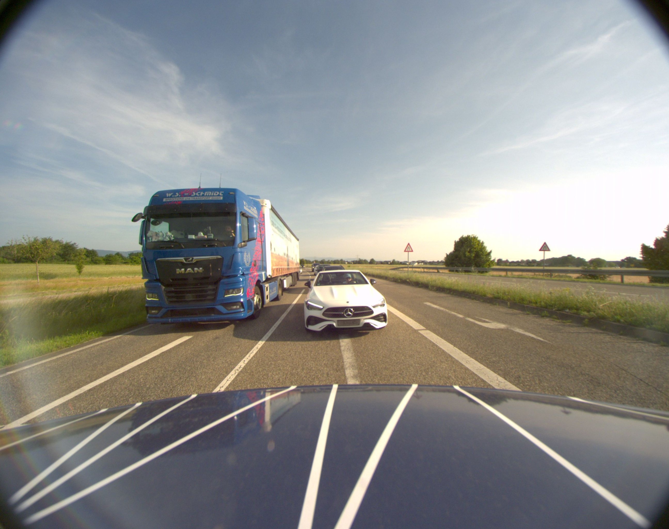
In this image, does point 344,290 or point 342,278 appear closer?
point 344,290

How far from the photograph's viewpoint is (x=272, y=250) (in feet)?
29.9

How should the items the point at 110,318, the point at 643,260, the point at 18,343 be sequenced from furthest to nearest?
the point at 643,260, the point at 110,318, the point at 18,343

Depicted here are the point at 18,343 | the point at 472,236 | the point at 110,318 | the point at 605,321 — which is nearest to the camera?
the point at 605,321

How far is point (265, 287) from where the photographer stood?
838 cm

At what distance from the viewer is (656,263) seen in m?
17.7

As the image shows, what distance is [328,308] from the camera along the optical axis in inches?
190

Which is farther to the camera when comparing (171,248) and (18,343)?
(18,343)

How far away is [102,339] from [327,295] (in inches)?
220

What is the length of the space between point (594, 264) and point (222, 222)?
1108 inches

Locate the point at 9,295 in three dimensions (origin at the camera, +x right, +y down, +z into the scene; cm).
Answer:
(-2420, 207, 1744)

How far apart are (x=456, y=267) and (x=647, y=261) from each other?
46.0 ft

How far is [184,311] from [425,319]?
638cm

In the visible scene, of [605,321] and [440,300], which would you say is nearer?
[605,321]

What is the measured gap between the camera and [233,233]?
5.70m

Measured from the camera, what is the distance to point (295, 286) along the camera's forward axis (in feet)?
58.6

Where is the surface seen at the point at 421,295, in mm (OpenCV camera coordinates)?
(4192, 1415, 11542)

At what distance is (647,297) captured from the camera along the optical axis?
29.9ft

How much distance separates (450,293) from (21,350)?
13.9 metres

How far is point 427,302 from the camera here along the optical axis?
9.65 m

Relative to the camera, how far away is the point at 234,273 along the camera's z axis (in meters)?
5.64

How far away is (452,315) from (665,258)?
22610 millimetres

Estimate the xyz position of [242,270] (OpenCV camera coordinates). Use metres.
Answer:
(-2.40, 0.07, 6.07)
